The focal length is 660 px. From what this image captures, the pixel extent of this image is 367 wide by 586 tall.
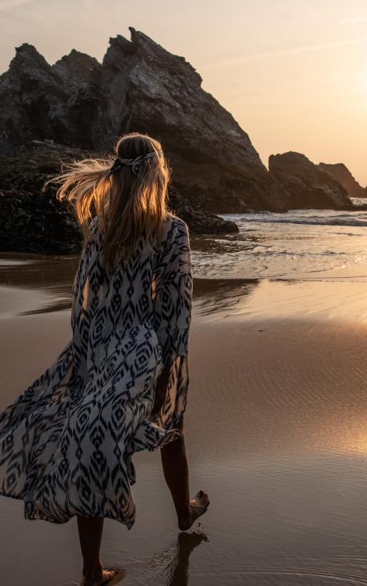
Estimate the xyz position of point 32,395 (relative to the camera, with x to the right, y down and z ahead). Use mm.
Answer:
(-600, 406, 2598)

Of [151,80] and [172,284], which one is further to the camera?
[151,80]

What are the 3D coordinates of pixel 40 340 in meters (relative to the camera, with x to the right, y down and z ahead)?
(-1.25, 0.42, 5.73)

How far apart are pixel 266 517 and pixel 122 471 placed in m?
0.90

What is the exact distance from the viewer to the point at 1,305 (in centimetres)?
738

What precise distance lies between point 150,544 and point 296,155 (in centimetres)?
8001

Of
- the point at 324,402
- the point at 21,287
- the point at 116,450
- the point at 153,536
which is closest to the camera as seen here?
the point at 116,450

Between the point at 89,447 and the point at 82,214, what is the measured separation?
101 centimetres

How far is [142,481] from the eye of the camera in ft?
10.6

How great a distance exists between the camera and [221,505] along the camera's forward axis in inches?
117

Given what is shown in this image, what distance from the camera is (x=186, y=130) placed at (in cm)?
5818

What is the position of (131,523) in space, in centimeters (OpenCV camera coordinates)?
(-17, 77, 220)

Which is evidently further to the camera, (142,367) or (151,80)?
(151,80)

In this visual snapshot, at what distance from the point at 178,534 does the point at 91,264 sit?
1181mm

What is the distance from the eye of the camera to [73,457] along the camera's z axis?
2231 millimetres

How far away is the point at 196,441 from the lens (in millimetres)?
3644

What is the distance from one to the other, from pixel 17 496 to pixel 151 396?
61 cm

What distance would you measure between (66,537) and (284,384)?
218cm

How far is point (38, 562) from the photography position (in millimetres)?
2517

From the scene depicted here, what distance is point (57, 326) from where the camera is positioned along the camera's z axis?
620 cm

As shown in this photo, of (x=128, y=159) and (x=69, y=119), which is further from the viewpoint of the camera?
(x=69, y=119)

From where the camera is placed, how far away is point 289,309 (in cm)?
700

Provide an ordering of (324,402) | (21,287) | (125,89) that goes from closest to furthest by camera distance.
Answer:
1. (324,402)
2. (21,287)
3. (125,89)
